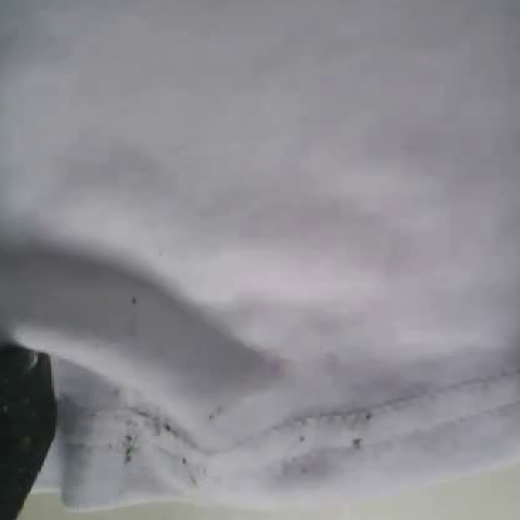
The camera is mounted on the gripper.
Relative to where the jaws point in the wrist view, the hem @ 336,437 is 16 millimeters down.
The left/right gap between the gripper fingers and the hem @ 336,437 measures 8 millimeters to the right.
